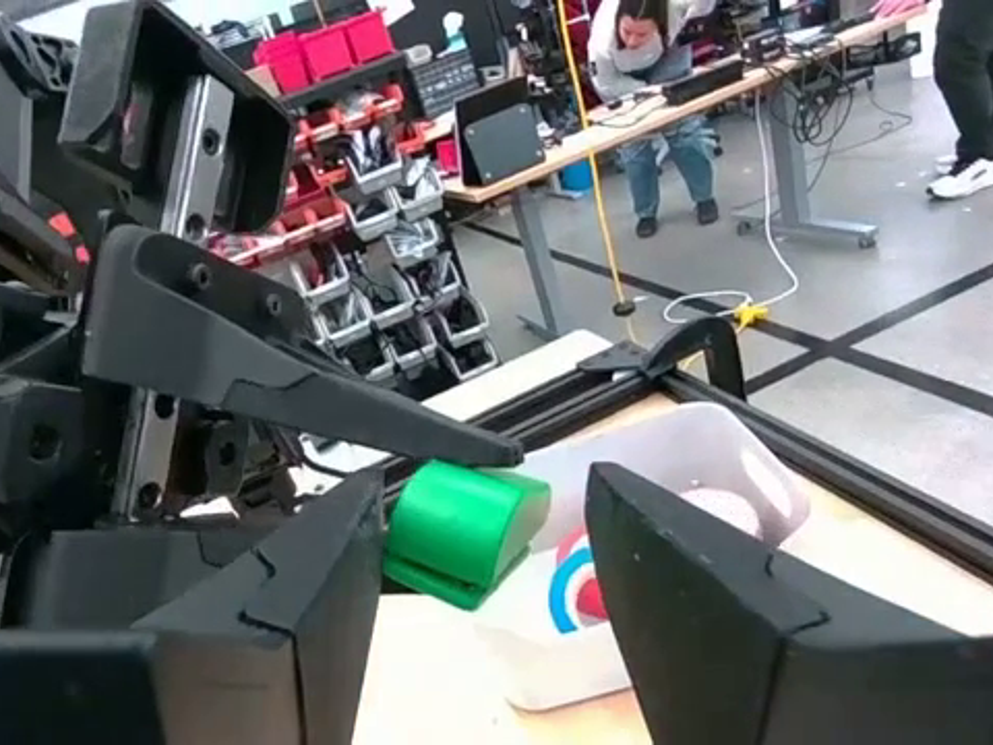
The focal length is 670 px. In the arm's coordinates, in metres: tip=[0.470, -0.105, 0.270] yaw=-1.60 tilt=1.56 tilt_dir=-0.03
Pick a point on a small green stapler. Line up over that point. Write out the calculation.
Small green stapler: at (460, 526)
Spot straight below the gripper: (483, 492)
Gap right in the picture: about -0.004 m
Gap up in the picture: about -0.010 m
Picture right, in the arm's axes = (cos(yaw), sin(yaw)) = (cos(-1.60), sin(-1.60)) = (-0.029, -1.000)
Picture up, in the arm's axes = (-sin(yaw), cos(yaw)) = (1.000, -0.029)
Move = gap right * picture right + gap up * picture up = -0.004 * (-0.029, -1.000) + (-0.010) * (1.000, -0.029) = (-0.010, 0.004) m
New position = tip + move = (0.470, -0.105) + (-0.010, 0.004) = (0.460, -0.101) m
Distance to move = sqrt((-0.010)^2 + 0.004^2) = 0.011 m
Lined up before the move (within 0.02 m)? 0.011 < 0.02, so yes
